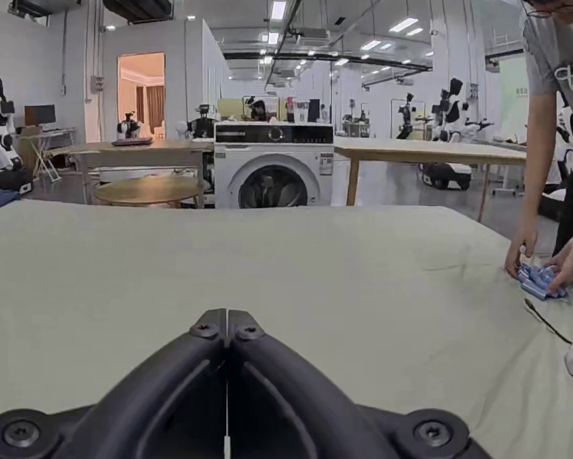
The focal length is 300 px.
Length of the straight line joining pixel (434,36) and pixel (168,108)? (in feet)

20.6 ft.

What's the depth of pixel (434,36) in this frame? (in feet)

17.6 ft.

So which is further, pixel (395,49) or pixel (223,260)?

Pixel (395,49).

checking depth order, pixel (168,108) or pixel (67,233) nearer the camera?

Pixel (67,233).

Please determine how far apart pixel (306,232) and pixel (395,49) are. (in feet)

27.4 ft.

